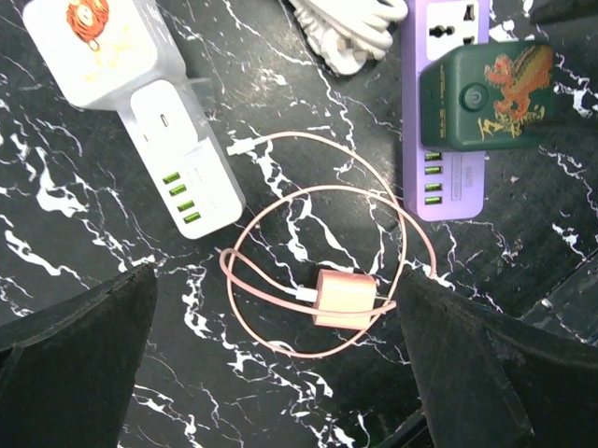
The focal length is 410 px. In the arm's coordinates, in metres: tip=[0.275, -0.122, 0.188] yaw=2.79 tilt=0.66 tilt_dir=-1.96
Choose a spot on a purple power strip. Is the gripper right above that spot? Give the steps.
Purple power strip: at (461, 205)
Spot straight below the gripper: (271, 204)
Offset right in the image ≈ 0.136 m
Offset up in the image ≈ 0.004 m
Image right, in the arm's axes = (cos(yaw), sin(yaw)) = (cos(2.79), sin(2.79)) = (-0.939, 0.344)
Image up, in the arm's axes = (-sin(yaw), cos(yaw)) = (-0.344, -0.939)
Move = offset right × image right + offset up × image up = 0.136 × (-0.939, 0.344) + 0.004 × (-0.344, -0.939) = (-0.129, 0.043) m
Goal = tip + move = (0.275, -0.122) + (-0.129, 0.043) = (0.146, -0.079) m
Distance to move = √((-0.129)² + 0.043²) = 0.136 m
Lined up (within 0.02 m)? 0.136 ≥ 0.02, so no
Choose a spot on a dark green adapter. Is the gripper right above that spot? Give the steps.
Dark green adapter: at (485, 84)
Spot straight below the gripper: (271, 204)
Offset right in the image ≈ 0.113 m
Offset up in the image ≈ 0.079 m
Image right, in the arm's axes = (cos(yaw), sin(yaw)) = (cos(2.79), sin(2.79)) = (-0.939, 0.344)
Image up, in the arm's axes = (-sin(yaw), cos(yaw)) = (-0.344, -0.939)
Move = offset right × image right + offset up × image up = 0.113 × (-0.939, 0.344) + 0.079 × (-0.344, -0.939) = (-0.133, -0.035) m
Goal = tip + move = (0.275, -0.122) + (-0.133, -0.035) = (0.142, -0.157) m
Distance to move = √((-0.133)² + (-0.035)²) = 0.138 m
Lined up (within 0.02 m)? 0.138 ≥ 0.02, so no
